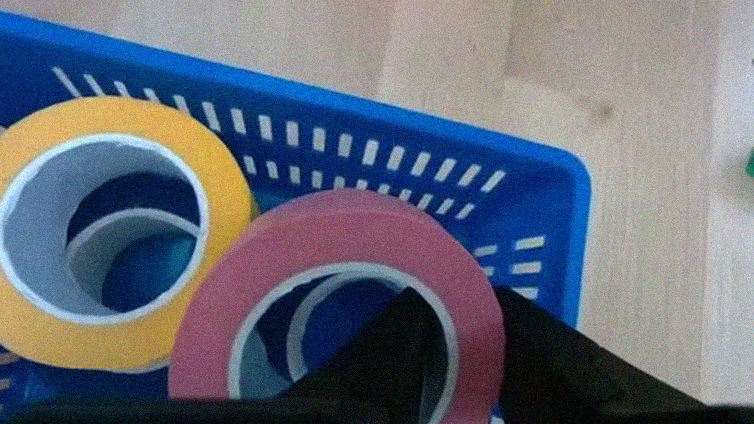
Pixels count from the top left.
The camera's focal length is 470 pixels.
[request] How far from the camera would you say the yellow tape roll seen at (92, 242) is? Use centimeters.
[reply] 12.6
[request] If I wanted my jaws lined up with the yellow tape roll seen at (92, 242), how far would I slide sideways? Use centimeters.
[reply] left 9.6
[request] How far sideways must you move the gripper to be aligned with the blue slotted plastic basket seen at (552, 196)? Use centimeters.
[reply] right 2.8
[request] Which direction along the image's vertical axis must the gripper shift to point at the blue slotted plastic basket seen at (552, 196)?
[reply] up
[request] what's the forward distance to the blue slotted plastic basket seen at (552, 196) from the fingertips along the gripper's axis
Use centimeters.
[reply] 2.6
